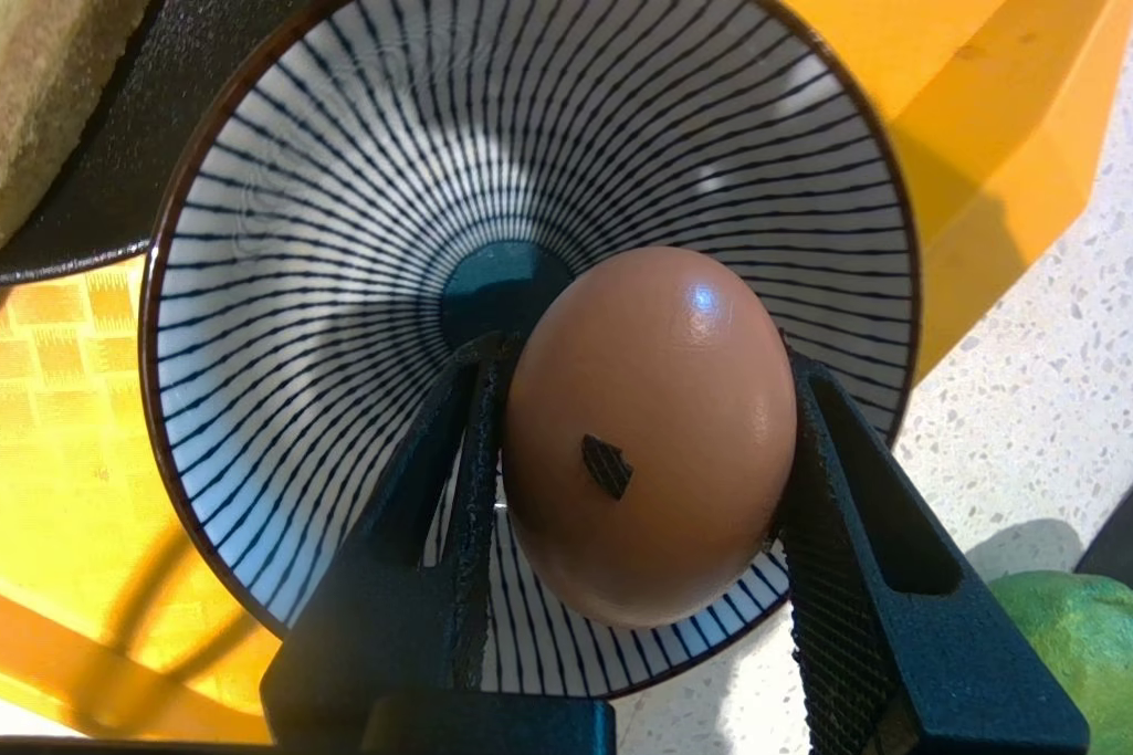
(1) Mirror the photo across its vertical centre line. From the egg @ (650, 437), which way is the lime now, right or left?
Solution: left
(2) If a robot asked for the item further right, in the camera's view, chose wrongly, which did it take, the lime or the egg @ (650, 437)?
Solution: the egg
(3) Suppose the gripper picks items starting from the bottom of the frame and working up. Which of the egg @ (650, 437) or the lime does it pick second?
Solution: the egg
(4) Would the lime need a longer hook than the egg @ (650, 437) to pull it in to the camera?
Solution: yes
